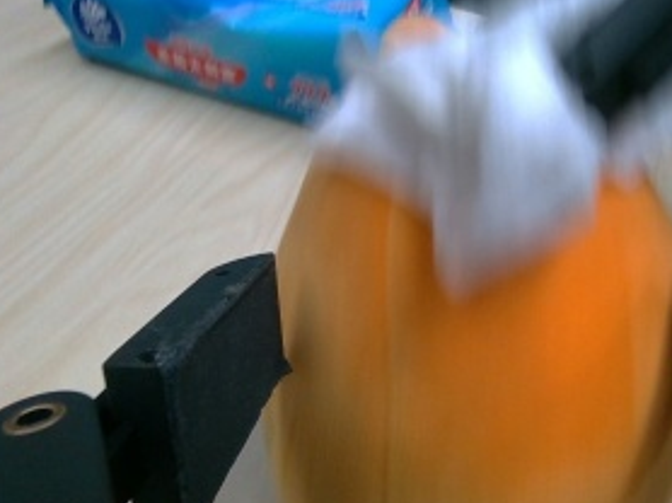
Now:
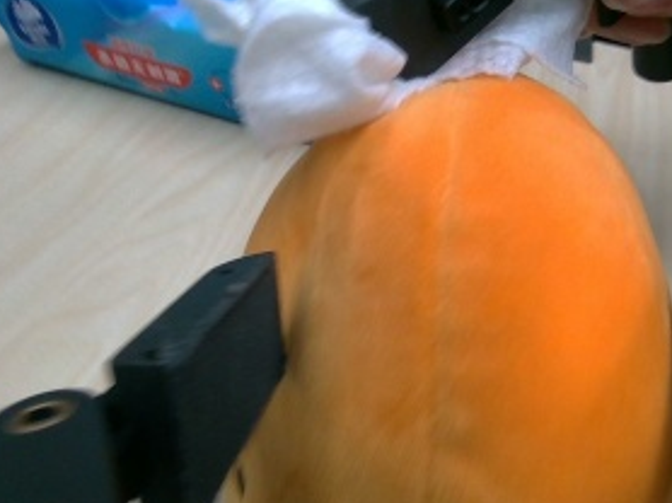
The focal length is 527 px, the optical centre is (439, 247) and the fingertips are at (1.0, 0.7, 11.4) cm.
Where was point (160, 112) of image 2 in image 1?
[213, 107]
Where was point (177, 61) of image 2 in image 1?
[233, 60]
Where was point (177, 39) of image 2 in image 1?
[236, 40]
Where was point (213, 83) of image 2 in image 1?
[267, 82]
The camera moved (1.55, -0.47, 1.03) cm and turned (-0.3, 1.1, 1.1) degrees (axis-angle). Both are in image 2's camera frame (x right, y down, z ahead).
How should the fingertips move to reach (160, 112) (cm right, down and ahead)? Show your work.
In image 1: (213, 107)
Lens distortion: small
Without the rotation = (213, 107) rotated by (0.3, -1.1, -1.1) degrees = (198, 107)
Shift in x = 198 − 160 = 38 px
Pixels from centre = 198 − 439 = -241 px
Depth = (focal length × move right − pixels from centre × move ahead) ÷ shift = (527 × 1.55 − (-241) × 1.03) ÷ 38 = (816.85 − (-248.23)) ÷ 38 = 1065.08 ÷ 38 = 28.0 cm
Right of the camera = (x − centre x) × depth ÷ focal length = (160 − 439) × 28.0 ÷ 527 = -14.8 cm
Down from the camera = (y − centre y) × depth ÷ focal length = (112 − 247) × 28.0 ÷ 527 = -7.2 cm
From the fingertips = (right, down, depth) − fingertips = (-14.8, -7.2, 28.0) − (1.0, 0.7, 11.4) = (-15.8, -7.9, 16.6) cm
Would closing now pinch that exact spot? no
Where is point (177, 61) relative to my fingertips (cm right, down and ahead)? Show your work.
In image 1: (233, 60)
Lens distortion: small
Without the rotation = (233, 60) rotated by (0.3, -1.1, -1.1) degrees = (217, 60)
Shift in x = 217 − 177 = 40 px
Pixels from centre = 217 − 439 = -222 px
Depth = (focal length × move right − pixels from centre × move ahead) ÷ shift = (527 × 1.55 − (-222) × 1.03) ÷ 40 = (816.85 − (-228.66)) ÷ 40 = 1045.51 ÷ 40 = 26.1 cm
Right of the camera ≈ -13.1 cm
Down from the camera ≈ -9.3 cm
From the fingertips = (right, down, depth) − fingertips = (-13.1, -9.3, 26.1) − (1.0, 0.7, 11.4) = (-14.1, -10.0, 14.7) cm
Would closing now pinch that exact spot? no
